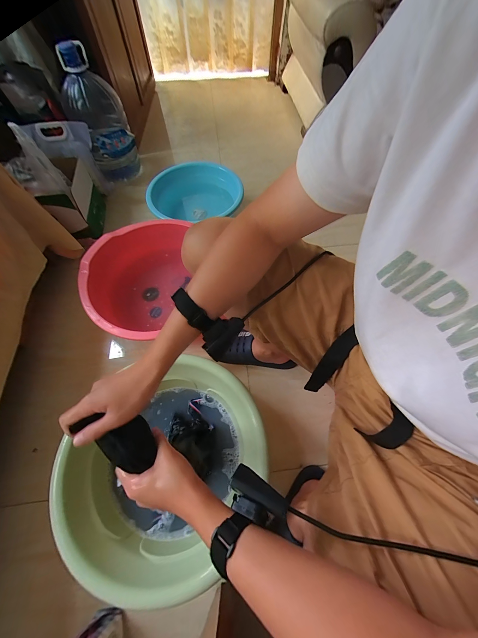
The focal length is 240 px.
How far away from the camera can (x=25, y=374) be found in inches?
31.68

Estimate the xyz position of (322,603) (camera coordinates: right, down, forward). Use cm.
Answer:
(6.8, 23.3, 19.6)

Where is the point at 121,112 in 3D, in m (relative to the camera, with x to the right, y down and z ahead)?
(-0.523, -0.919, 1.064)

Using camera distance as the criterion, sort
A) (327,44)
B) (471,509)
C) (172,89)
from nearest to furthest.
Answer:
(471,509)
(327,44)
(172,89)

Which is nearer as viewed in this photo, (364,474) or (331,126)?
(331,126)

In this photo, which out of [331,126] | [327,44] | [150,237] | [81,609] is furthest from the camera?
[327,44]

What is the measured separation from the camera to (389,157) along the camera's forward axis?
19.0 cm

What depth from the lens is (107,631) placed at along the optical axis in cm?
51.3

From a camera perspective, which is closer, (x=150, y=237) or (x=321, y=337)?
(x=321, y=337)

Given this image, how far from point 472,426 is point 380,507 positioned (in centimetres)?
19.0

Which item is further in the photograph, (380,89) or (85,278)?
(85,278)

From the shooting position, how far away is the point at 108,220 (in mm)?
1160

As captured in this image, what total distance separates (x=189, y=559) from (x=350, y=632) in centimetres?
46.0

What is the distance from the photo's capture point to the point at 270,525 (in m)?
0.267

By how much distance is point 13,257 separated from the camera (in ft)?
2.450

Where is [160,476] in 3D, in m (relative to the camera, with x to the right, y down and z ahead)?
(-0.107, 0.215, 0.326)

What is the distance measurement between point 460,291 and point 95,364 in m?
0.954

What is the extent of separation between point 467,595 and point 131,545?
1.988ft

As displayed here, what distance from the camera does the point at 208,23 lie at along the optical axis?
1.706 m

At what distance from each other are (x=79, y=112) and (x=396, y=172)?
1.426 m

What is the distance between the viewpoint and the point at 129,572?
470mm

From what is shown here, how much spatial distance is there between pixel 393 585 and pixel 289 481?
0.478 metres

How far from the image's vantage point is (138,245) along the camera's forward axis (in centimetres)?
89.5
